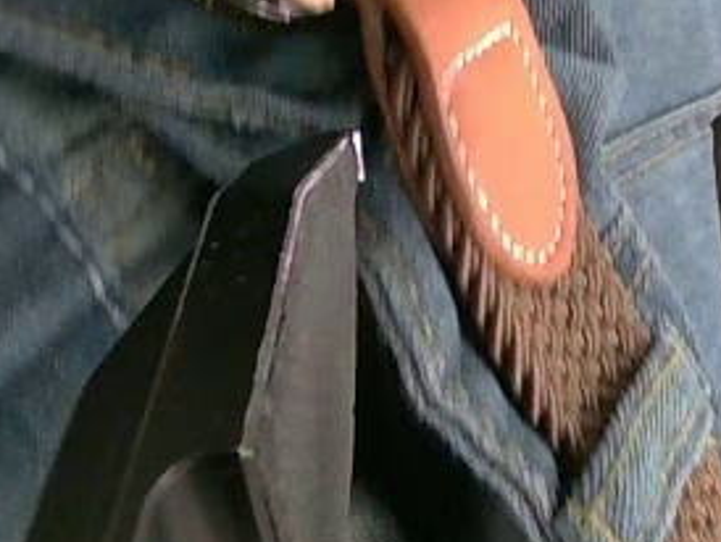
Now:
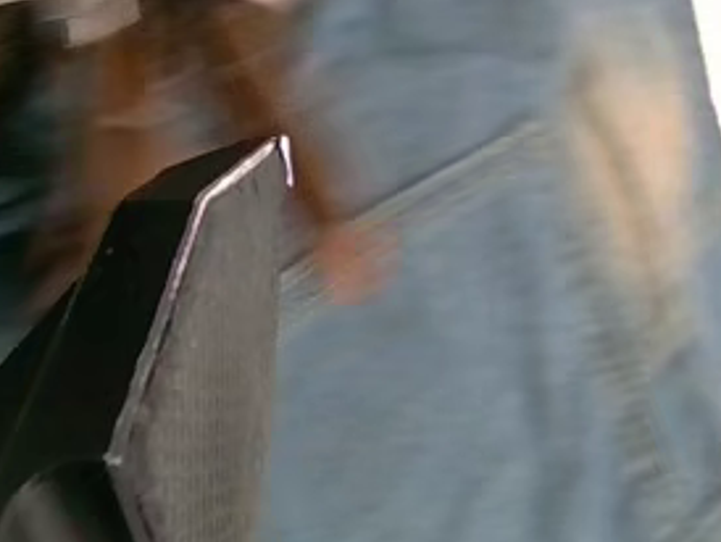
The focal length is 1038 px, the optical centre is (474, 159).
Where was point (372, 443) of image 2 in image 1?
hidden
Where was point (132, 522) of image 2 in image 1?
on the gripper
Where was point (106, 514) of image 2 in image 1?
on the gripper
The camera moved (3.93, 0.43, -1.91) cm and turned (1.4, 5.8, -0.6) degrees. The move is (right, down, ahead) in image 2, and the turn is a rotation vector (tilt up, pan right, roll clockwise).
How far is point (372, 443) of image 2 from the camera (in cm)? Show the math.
In image 1: hidden, so can't triangulate
Depth ≈ 22.8 cm
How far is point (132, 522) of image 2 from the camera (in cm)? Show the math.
In image 1: it moves with the camera, so can't triangulate
Depth ≈ 6.2 cm
